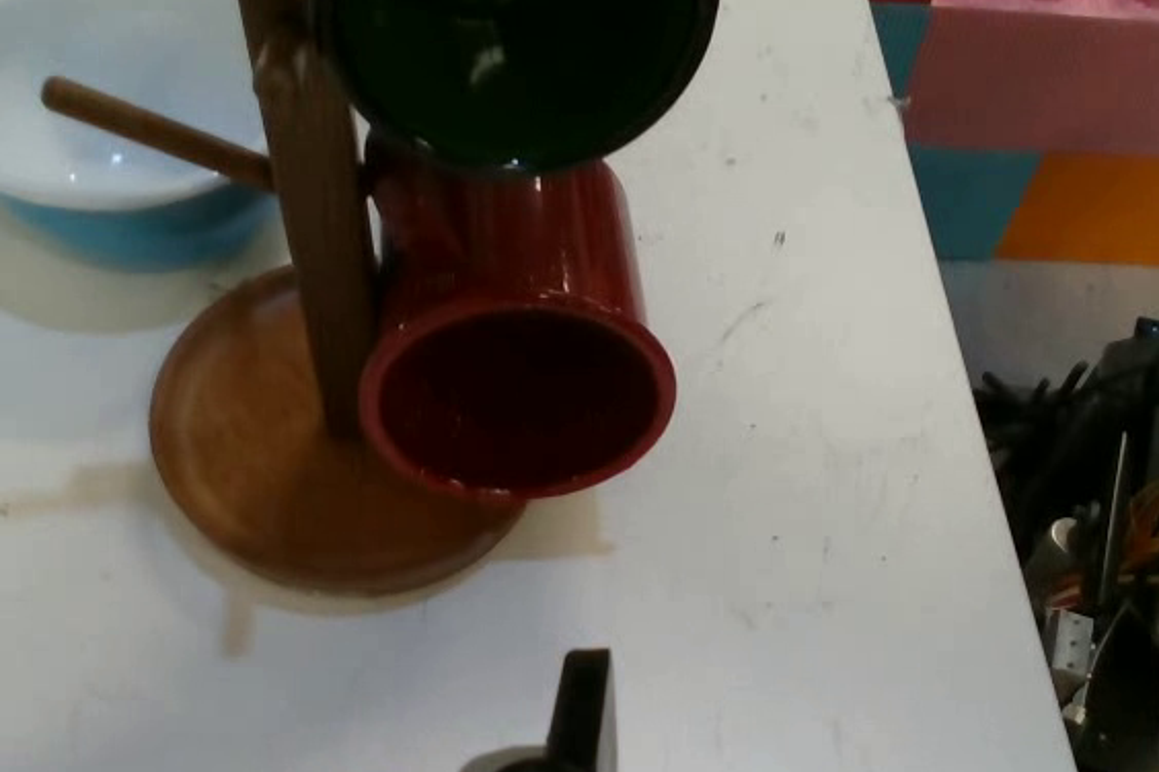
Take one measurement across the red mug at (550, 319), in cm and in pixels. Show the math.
Physical size ~ 7.9 cm
Edge pixels: (383, 316), (643, 322)
Size in the image = sqrt((643 - 383)**2 + (322 - 316)**2) = 260 px
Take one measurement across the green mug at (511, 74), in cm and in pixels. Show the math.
Physical size ~ 8.1 cm
Edge pixels: (340, 74), (693, 74)
Size in the image = 693 - 340 = 353 px
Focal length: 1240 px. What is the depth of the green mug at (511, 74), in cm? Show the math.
Distance = focal length * physical size / size in the image = 1240 * 8.1 / 353 = 28.5 cm
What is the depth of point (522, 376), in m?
0.459
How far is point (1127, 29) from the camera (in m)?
1.069
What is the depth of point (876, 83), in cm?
61.7
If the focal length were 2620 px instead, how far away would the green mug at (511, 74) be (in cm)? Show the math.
Distance = focal length * physical size / size in the image = 2620 * 8.1 / 353 = 60.1 cm
